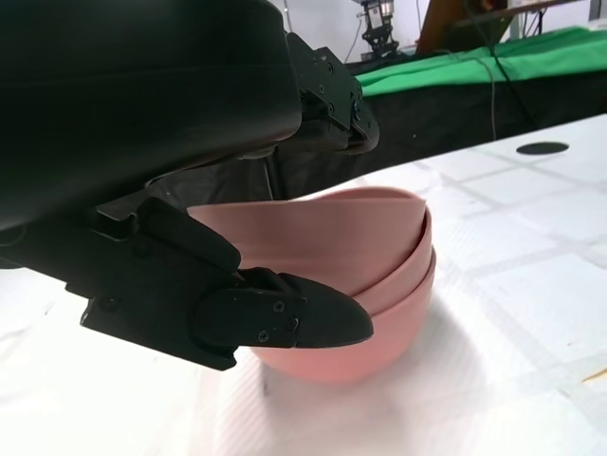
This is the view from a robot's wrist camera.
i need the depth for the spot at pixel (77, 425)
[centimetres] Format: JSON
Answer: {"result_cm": 21.9}
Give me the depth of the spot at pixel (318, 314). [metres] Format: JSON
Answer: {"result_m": 0.111}
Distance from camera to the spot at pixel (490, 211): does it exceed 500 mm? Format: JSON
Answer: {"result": false}
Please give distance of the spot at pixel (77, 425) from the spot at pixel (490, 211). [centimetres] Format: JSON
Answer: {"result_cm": 36.6}
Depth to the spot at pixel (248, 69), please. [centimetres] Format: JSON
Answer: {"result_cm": 7.1}
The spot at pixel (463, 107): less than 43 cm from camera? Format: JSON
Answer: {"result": false}
